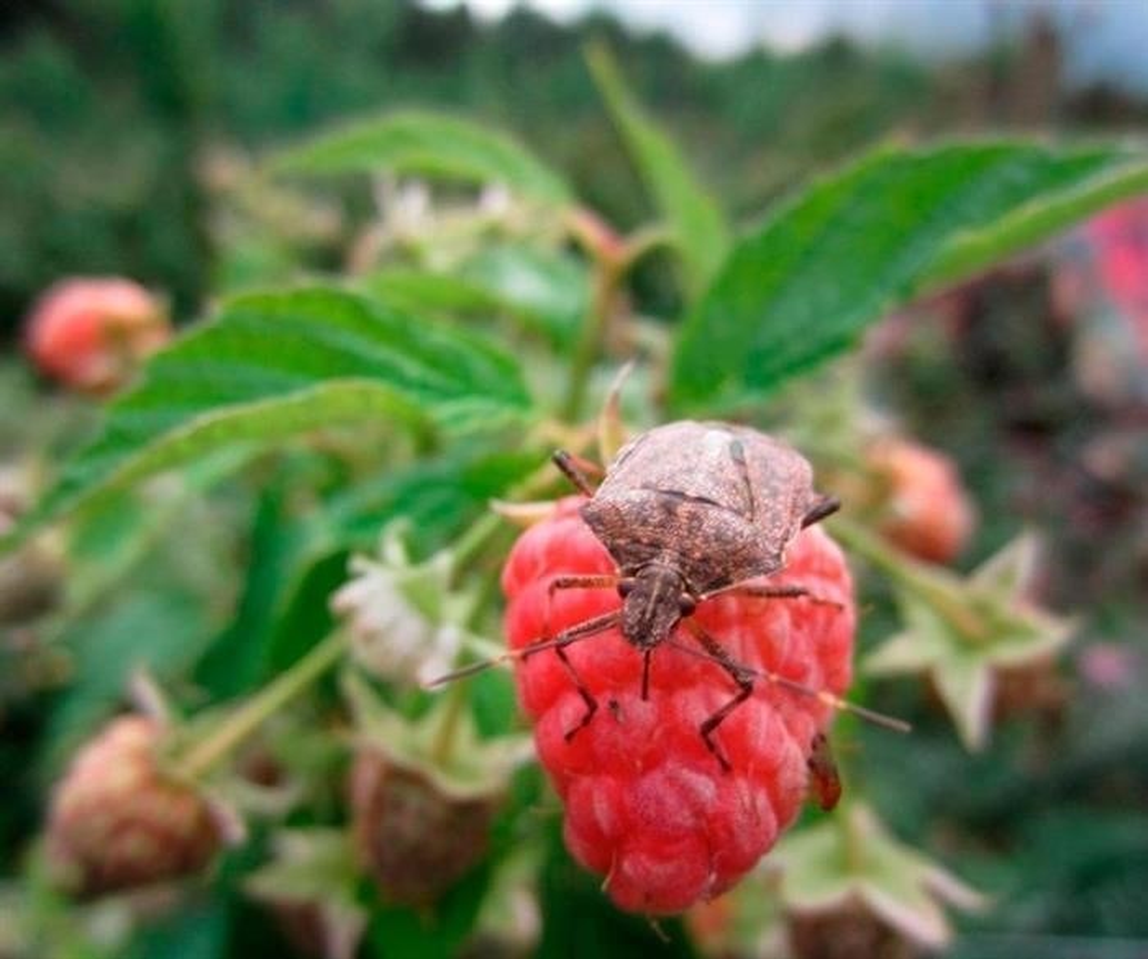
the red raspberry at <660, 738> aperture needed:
0.016 m
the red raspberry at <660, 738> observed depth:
0.110 m
